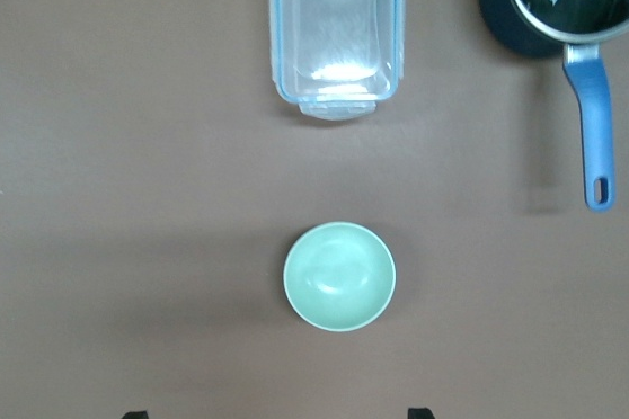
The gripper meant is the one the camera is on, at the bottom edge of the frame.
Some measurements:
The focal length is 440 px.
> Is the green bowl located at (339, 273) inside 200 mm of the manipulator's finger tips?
no
